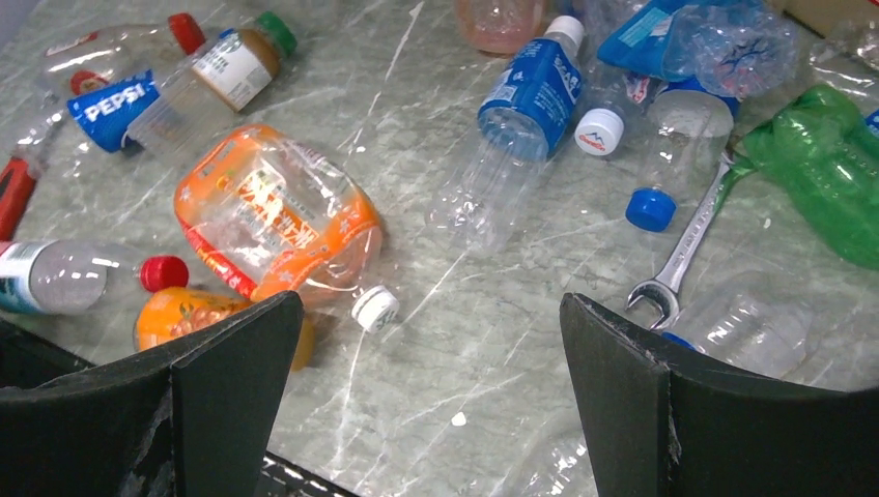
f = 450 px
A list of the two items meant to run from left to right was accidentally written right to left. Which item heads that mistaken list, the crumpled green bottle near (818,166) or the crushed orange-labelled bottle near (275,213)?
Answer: The crumpled green bottle
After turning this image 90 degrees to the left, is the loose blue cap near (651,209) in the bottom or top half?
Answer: Top
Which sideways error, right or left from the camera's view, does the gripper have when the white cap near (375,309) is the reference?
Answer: Right
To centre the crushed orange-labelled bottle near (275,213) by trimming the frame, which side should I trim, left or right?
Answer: Right
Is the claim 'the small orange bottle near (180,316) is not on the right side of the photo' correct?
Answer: Yes
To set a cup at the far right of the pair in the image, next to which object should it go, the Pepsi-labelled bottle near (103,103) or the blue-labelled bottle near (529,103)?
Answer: The blue-labelled bottle
